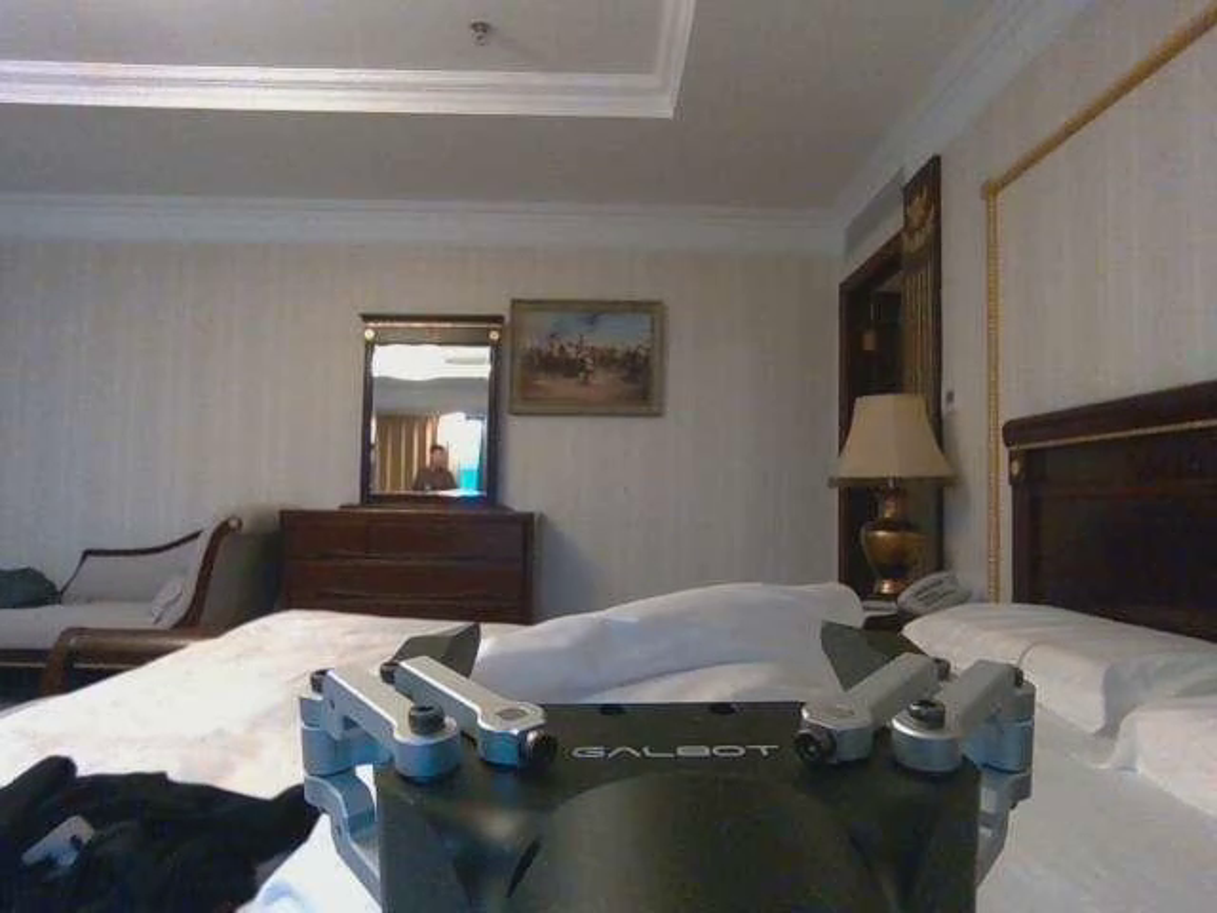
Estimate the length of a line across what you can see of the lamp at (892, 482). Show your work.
Real span ≈ 57.5 cm
Edges: (859, 397), (920, 553)
Apparent span = √((920 − 859)² + (553 − 397)²) = 168 px
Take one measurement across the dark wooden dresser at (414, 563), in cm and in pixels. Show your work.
Real span ≈ 109.8 cm
Edges: (285, 560), (532, 566)
Apparent span = √((532 − 285)² + (566 − 560)²) = 247 px
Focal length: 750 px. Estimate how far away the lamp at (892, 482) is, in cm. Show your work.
Distance from the camera = focal length × real span / apparent span = 750 × 57.5 / 168 = 256.7 cm
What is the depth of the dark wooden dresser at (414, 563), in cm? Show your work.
Distance from the camera = focal length × real span / apparent span = 750 × 109.8 / 247 = 333.4 cm
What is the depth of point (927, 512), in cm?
276.4
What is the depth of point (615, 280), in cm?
388.7
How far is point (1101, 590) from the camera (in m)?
1.770
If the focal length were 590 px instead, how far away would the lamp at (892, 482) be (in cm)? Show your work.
Distance from the camera = focal length × real span / apparent span = 590 × 57.5 / 168 = 201.9 cm
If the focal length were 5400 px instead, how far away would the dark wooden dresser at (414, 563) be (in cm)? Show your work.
Distance from the camera = focal length × real span / apparent span = 5400 × 109.8 / 247 = 2400.5 cm
